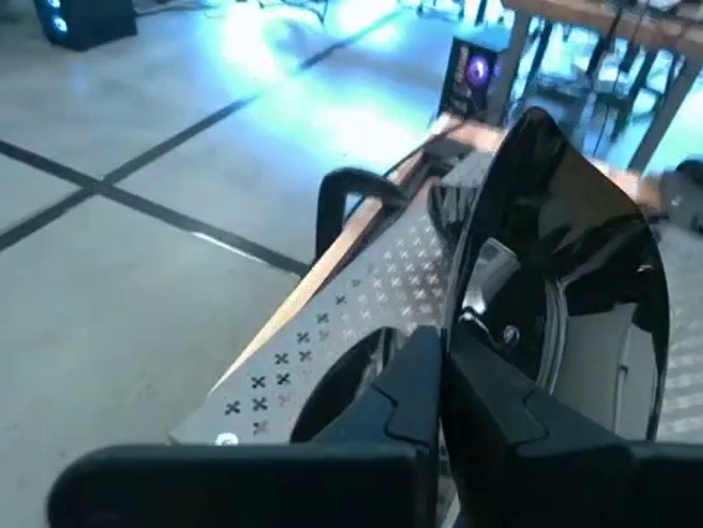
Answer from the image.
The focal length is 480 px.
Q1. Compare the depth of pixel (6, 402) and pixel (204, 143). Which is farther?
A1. Pixel (204, 143)

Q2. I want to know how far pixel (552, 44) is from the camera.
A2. Approx. 2.82 meters

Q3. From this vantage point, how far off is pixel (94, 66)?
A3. Approx. 2.70 meters

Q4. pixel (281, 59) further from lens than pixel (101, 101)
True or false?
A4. True

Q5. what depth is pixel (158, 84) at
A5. Approx. 2.63 meters

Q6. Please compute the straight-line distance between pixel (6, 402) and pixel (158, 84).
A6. Approx. 1.92 meters

